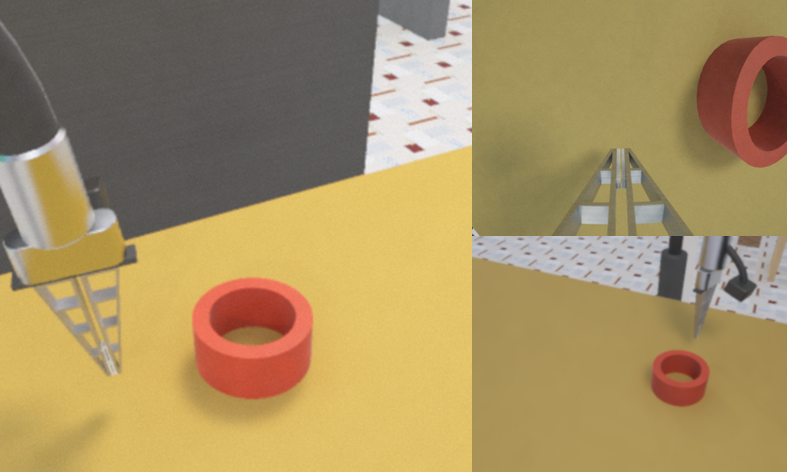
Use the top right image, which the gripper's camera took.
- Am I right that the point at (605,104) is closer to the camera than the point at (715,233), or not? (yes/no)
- Yes
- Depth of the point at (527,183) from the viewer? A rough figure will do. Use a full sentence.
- The point at (527,183) lies at roughly 157 mm from the camera.
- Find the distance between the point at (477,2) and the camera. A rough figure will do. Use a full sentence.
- Measured from the camera, the point at (477,2) is 109 mm away.
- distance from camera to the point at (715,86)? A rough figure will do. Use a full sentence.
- The point at (715,86) appears at a camera distance of 137 mm.
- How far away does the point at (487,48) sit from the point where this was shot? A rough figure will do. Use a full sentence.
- The distance from the camera to the point at (487,48) is 123 mm.
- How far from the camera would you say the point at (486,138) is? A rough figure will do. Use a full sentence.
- Judging by eye, the point at (486,138) is 140 mm from the camera.
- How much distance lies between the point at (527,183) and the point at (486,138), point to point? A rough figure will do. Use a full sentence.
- The point at (527,183) and the point at (486,138) are 53 mm apart.
